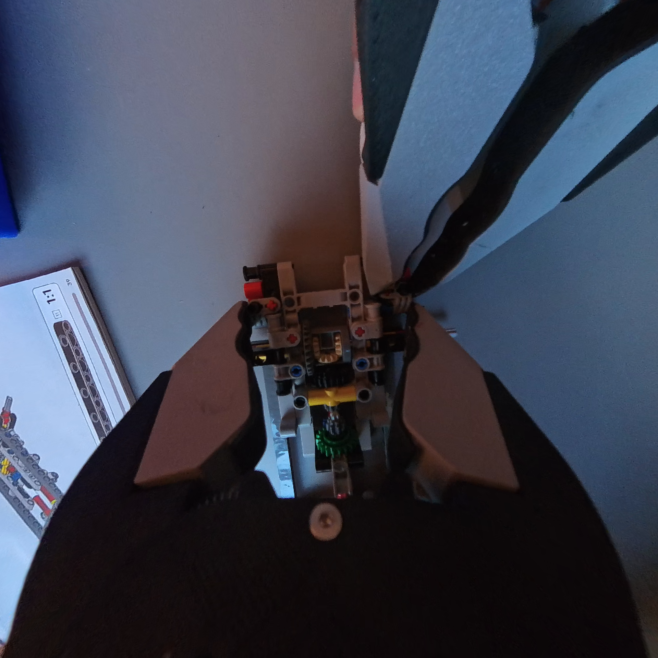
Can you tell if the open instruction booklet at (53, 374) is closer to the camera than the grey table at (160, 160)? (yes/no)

No.

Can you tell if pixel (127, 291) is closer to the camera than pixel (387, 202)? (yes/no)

No.

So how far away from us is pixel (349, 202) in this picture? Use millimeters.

Its depth is about 143 mm.

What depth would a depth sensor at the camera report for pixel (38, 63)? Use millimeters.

135 mm from the camera.

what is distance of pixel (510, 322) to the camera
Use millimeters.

It's roughly 153 mm from the lens.

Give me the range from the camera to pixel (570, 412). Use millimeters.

Approximately 162 mm.

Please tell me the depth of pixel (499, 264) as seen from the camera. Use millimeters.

I'd estimate 147 mm.

